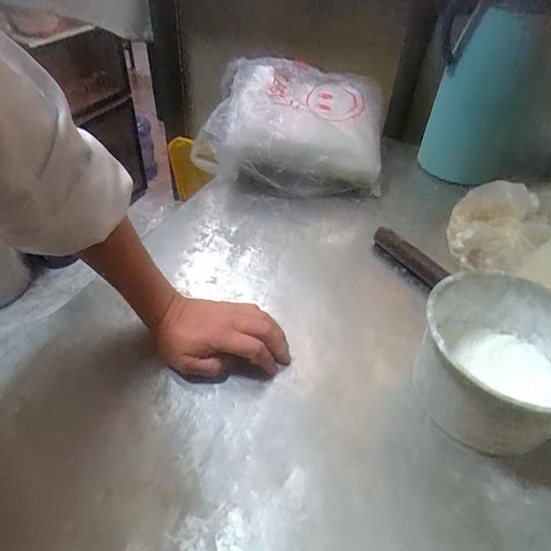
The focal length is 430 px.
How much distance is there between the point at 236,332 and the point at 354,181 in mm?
363

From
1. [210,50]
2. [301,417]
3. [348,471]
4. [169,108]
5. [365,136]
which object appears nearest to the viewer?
[348,471]

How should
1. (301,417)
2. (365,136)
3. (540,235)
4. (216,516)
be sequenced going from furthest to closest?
(365,136) > (540,235) > (301,417) > (216,516)

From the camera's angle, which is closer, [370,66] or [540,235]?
[540,235]

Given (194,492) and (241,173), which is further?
(241,173)

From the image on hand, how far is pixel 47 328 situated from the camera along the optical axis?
47.5 centimetres

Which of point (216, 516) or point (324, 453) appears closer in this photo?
point (216, 516)

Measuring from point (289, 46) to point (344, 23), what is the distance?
160mm

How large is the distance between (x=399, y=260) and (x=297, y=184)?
0.206m

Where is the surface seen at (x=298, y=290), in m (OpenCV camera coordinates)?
(0.030, 0.019, 0.555)

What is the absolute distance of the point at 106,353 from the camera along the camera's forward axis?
46.3 cm

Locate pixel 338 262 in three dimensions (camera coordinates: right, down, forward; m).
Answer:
(0.088, -0.018, 0.604)

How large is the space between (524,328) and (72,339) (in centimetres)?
48.5

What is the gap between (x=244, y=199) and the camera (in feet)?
2.226

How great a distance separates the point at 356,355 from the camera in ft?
1.565

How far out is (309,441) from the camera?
40.7 cm

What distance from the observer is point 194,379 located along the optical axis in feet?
1.453

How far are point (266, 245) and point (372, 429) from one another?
28.7cm

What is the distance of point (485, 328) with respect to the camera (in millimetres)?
474

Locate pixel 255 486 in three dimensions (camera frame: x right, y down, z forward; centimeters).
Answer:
(-1.7, 18.1, 36.8)

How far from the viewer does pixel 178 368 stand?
0.435 metres

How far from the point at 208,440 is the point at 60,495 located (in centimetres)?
14.6

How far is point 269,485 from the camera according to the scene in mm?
369
